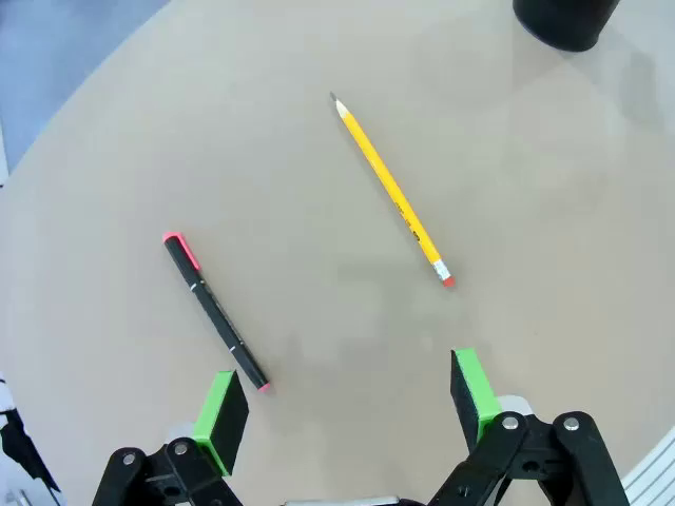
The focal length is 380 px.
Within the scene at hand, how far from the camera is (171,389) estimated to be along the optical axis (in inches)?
10.46

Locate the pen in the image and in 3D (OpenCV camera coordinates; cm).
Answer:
(213,310), at (-8.7, 3.5, 25.6)

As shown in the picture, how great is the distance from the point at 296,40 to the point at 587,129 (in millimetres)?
240

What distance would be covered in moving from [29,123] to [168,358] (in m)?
0.35

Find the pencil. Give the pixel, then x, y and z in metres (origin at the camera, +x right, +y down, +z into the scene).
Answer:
(390, 190), at (0.034, -0.046, 0.247)

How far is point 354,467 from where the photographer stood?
23.8 cm

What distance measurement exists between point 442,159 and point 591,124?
126 millimetres

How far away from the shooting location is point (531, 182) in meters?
0.24

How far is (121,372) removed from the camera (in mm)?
275

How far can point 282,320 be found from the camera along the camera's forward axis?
257 millimetres

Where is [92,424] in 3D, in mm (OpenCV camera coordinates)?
(-225, 150, 276)

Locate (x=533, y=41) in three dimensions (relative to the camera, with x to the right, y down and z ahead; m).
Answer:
(0.157, -0.176, 0.246)

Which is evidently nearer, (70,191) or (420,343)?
(420,343)

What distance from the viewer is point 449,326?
0.783 feet

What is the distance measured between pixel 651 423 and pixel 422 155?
27.2 cm

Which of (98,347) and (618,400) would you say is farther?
(98,347)

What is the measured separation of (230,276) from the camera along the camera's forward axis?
0.873 feet

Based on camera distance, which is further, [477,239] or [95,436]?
[95,436]

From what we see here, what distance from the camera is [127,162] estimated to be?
29.4cm
